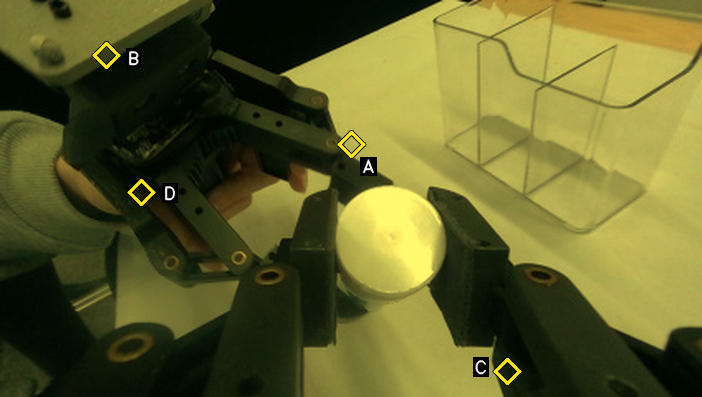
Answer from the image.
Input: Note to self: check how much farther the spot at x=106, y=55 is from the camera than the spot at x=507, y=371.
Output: approx. 4.4cm
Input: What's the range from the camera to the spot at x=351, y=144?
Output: approx. 32.9cm
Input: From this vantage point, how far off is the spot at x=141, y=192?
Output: approx. 14.3cm
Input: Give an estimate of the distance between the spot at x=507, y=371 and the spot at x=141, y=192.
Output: approx. 14.1cm
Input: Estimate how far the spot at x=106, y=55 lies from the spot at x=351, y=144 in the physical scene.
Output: approx. 23.2cm
